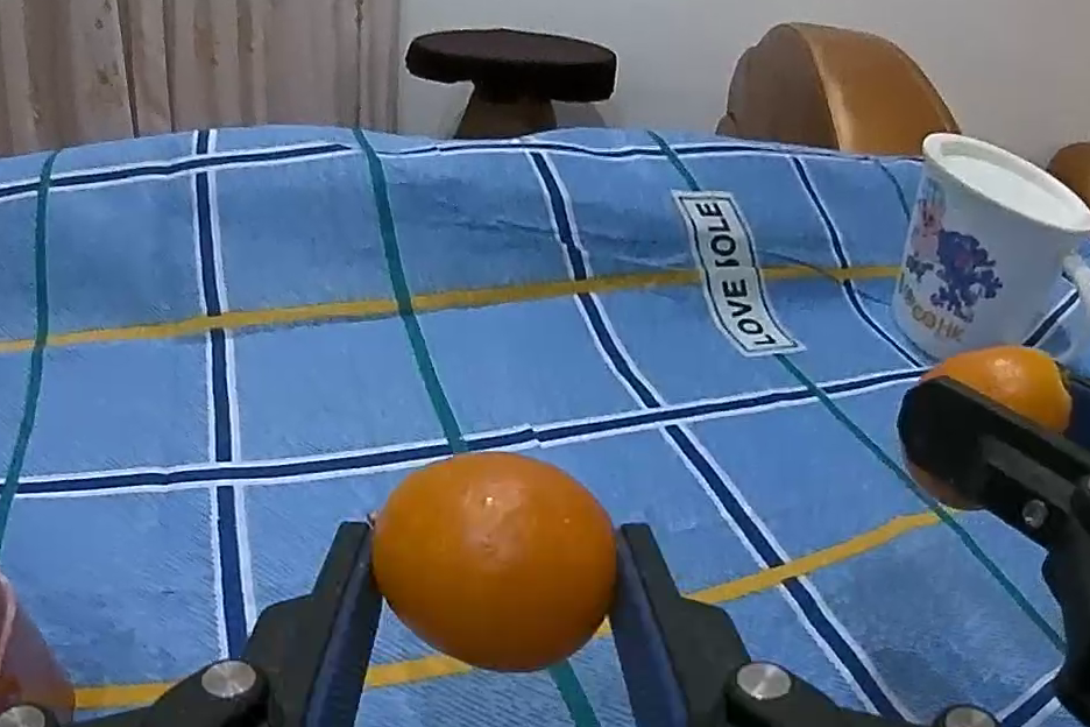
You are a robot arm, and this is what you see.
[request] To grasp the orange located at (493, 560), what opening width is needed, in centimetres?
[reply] 3.8 centimeters
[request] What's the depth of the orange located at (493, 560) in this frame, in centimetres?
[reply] 10.0 centimeters
